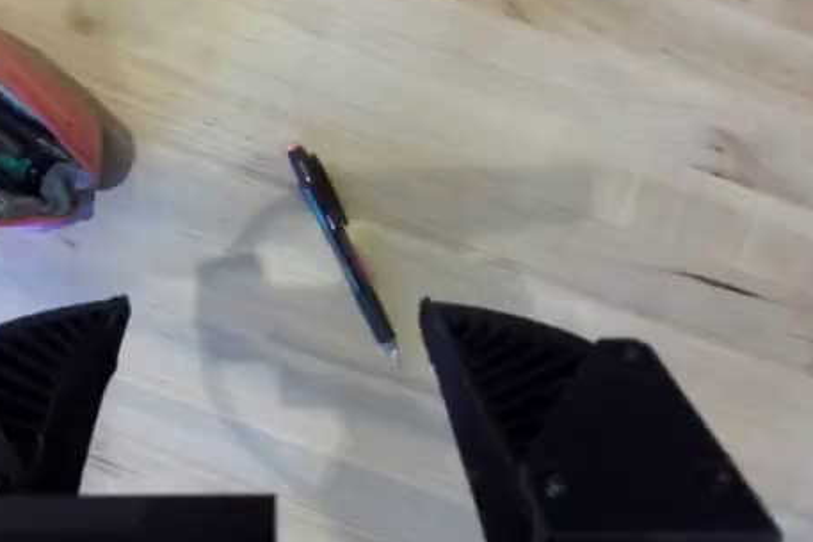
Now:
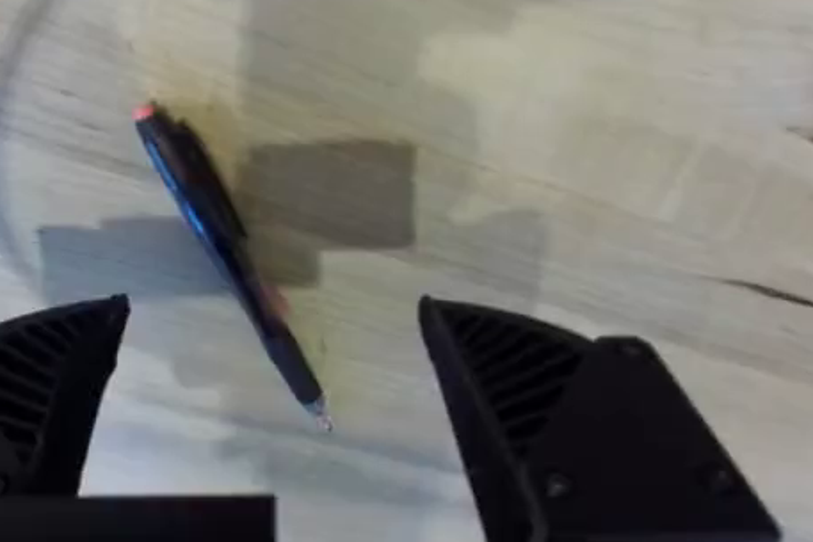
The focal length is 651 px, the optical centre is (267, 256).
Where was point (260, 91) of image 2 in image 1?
[359, 139]
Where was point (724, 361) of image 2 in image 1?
[690, 336]
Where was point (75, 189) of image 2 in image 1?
[249, 194]
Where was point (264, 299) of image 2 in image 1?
[358, 266]
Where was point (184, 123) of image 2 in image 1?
[314, 155]
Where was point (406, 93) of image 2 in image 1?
[445, 141]
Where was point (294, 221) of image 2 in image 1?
[378, 218]
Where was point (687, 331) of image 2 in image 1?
[655, 309]
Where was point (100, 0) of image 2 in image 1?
[274, 90]
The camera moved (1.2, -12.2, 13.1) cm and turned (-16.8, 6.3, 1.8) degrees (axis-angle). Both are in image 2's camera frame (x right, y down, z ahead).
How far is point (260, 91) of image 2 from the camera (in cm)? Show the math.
Same point in image 1: (359, 139)
Lens distortion: small
With the camera's turn undone = (359, 139) rotated by (16.8, -6.3, -1.8) degrees = (285, -75)
Shift in y = -75 - 91 = -166 px
Pixels from centre = -75 - 256 = -331 px
Depth = (focal length * move down - pixels from centre * move ahead) / shift = (651 * (-12.2) - (-331) * 13.1) / (-166) = (-7942.2 - (-4336.1)) / (-166) = -3606.1 / (-166) = 21.7 cm
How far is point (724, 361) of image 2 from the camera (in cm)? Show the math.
Same point in image 1: (690, 336)
Lens distortion: small
With the camera's turn undone = (690, 336) rotated by (16.8, -6.3, -1.8) degrees = (597, 133)
Shift in y = 133 - 361 = -228 px
Pixels from centre = 133 - 256 = -123 px
Depth = (focal length * move down - pixels from centre * move ahead) / shift = (651 * (-12.2) - (-123) * 13.1) / (-228) = (-7942.2 - (-1611.3)) / (-228) = -6330.9 / (-228) = 27.8 cm
